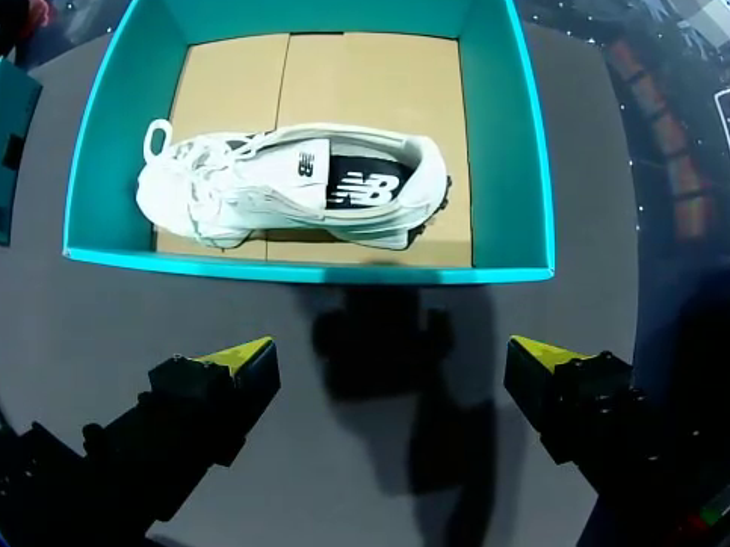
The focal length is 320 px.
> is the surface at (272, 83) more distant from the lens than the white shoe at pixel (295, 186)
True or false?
True
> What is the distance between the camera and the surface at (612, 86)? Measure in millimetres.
Maybe 331 mm.
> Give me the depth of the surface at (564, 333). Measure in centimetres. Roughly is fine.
The camera is 33 cm from the surface at (564, 333).
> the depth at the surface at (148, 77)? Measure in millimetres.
Somewhere near 240 mm.
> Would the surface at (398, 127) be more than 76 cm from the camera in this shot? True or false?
False
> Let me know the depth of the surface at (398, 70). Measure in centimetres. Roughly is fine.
Approximately 31 cm.
